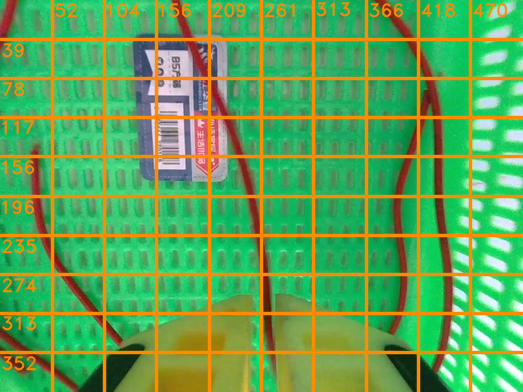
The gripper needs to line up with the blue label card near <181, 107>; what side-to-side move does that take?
Left: 3.2 cm
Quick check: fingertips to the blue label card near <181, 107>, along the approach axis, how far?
5.6 cm
